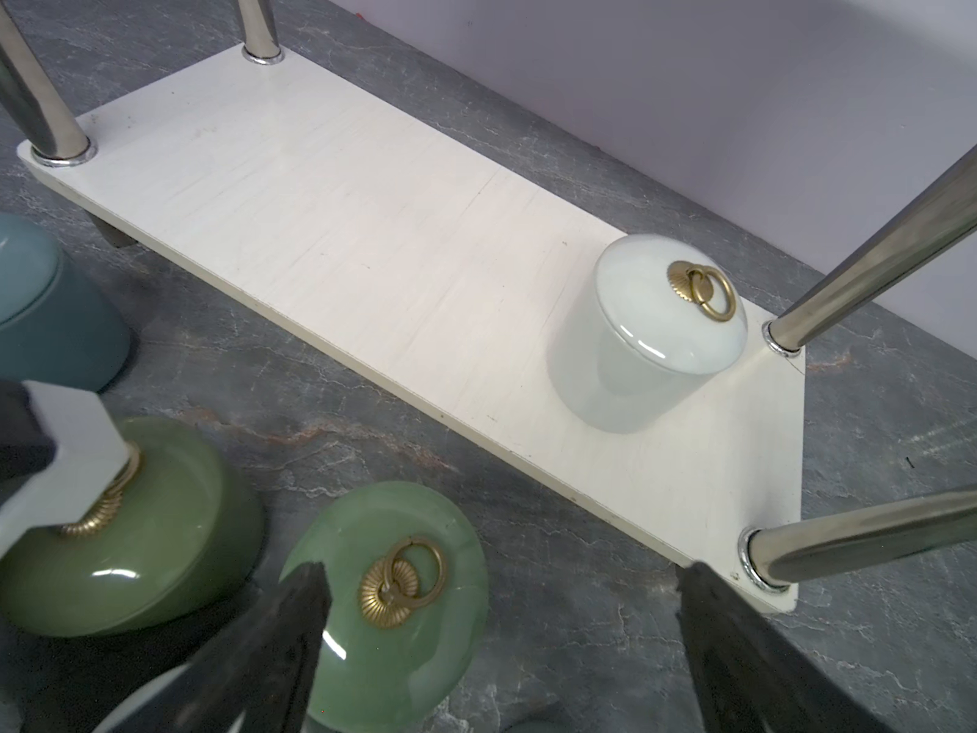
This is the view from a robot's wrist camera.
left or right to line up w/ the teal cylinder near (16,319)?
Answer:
left
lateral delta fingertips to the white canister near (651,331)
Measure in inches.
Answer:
right: 2.5 inches
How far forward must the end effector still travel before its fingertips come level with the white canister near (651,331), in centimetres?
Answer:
approximately 9.6 centimetres
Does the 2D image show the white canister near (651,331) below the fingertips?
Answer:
no
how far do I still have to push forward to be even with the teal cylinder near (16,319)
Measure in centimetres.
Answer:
approximately 10.6 centimetres
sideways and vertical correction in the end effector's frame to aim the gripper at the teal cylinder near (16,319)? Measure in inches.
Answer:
left: 8.5 inches / up: 0.8 inches
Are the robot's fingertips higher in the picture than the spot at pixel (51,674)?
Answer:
yes
